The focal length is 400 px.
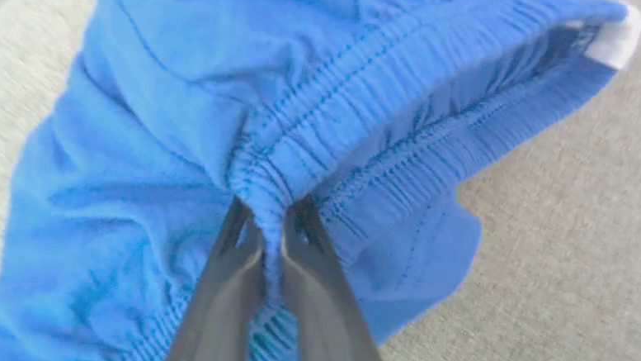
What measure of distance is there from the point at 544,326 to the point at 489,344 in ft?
0.073

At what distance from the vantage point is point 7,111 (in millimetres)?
156

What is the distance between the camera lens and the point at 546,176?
0.169m

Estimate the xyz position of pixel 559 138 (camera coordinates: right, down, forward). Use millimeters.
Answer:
(99, -18, 173)

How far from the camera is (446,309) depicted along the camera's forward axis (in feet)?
0.505

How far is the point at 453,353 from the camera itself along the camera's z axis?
15.1 centimetres

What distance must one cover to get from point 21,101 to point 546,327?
8.93 inches

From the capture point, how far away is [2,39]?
6.51 inches

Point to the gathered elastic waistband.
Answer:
(405,70)

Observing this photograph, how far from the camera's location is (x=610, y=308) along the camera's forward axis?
16.0cm

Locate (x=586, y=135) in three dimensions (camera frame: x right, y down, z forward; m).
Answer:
(0.112, -0.019, 0.175)

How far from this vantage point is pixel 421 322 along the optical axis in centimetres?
15.2

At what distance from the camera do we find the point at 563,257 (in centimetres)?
16.2
